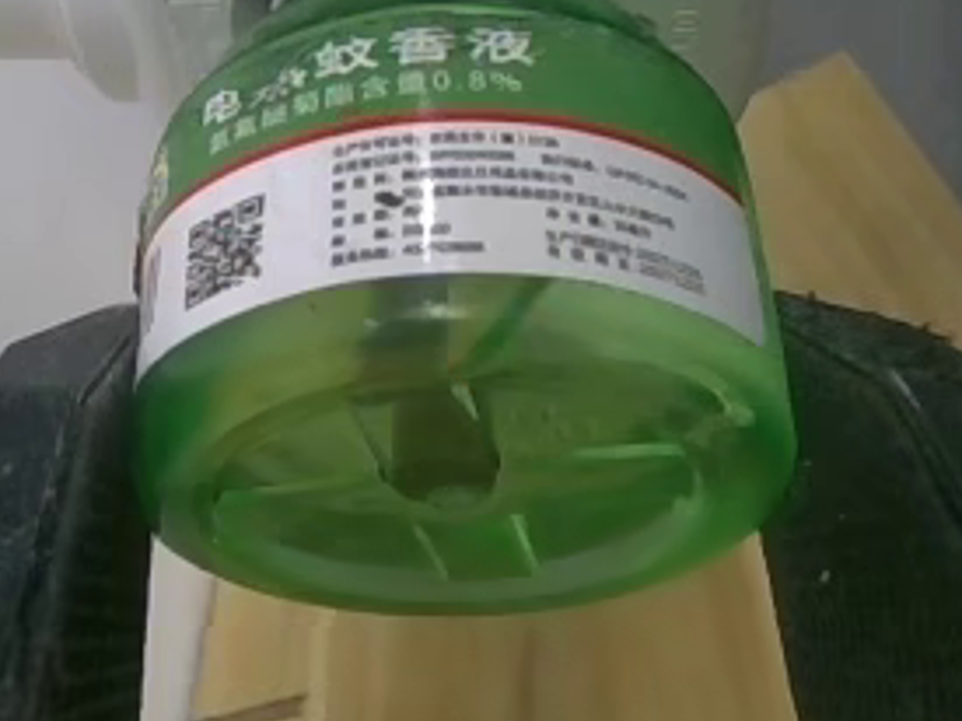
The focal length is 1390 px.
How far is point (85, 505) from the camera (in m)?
0.072
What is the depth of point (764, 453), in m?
0.078
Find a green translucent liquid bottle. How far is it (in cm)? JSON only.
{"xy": [463, 372], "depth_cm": 7.2}
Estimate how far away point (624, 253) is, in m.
0.074
